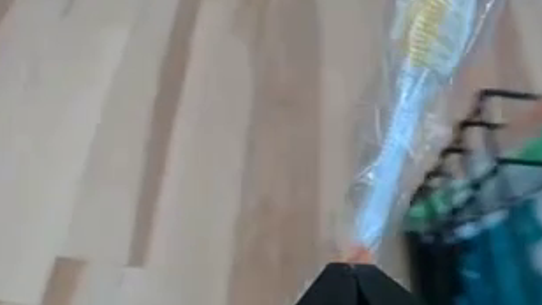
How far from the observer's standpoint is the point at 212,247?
30.4 centimetres

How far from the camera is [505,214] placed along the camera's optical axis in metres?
0.255

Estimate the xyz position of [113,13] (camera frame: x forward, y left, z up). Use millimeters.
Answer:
(396, 106, 93)

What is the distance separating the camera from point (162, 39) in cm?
39.0

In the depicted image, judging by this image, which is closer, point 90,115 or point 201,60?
point 90,115

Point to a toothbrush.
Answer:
(424, 30)

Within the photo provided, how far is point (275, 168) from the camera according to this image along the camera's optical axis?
1.121ft

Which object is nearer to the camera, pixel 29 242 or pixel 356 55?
pixel 29 242

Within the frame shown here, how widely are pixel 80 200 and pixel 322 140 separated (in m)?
0.148

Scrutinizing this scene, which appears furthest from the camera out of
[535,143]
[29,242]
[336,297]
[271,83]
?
[271,83]

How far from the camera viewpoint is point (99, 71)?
0.363m

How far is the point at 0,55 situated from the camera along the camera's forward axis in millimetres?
359

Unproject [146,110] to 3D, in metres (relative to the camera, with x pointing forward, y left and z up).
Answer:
(0.352, 0.075, 0.025)

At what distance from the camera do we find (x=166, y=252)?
298mm

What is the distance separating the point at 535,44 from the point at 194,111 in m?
0.286

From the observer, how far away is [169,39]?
0.391 metres

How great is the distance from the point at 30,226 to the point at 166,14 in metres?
0.179
